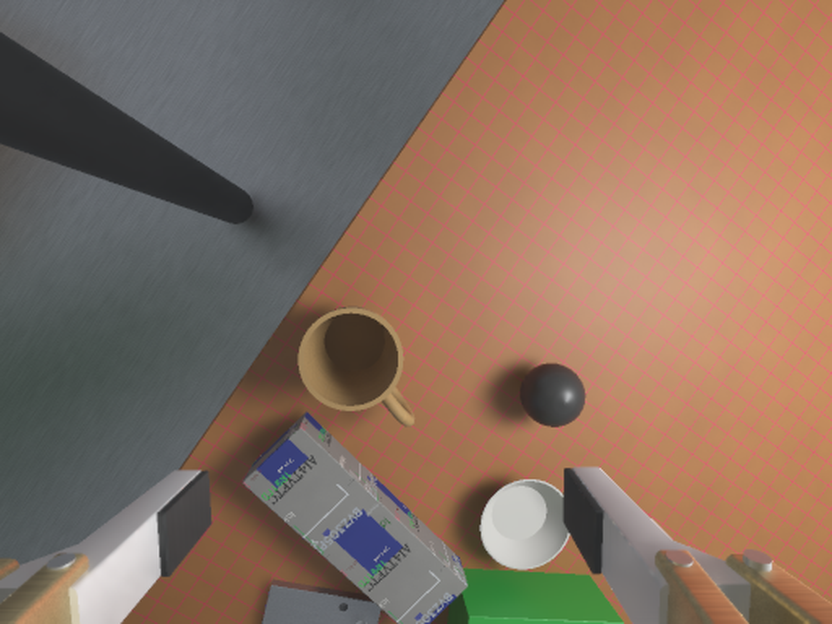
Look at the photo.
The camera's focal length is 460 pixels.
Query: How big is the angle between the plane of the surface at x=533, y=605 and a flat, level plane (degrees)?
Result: 90°
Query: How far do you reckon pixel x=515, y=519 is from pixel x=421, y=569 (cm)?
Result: 10.4 centimetres
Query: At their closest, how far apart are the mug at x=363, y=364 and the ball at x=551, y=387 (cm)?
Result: 10.0 centimetres
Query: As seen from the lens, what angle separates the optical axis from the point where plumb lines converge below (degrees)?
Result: 8°
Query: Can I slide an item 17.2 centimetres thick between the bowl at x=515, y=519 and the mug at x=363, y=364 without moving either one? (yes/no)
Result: No
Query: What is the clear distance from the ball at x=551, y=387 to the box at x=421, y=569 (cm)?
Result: 14.4 centimetres
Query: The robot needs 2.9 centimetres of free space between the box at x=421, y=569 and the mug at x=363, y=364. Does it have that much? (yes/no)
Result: Yes
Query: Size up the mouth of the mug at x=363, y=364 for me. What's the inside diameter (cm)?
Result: 6.8 centimetres
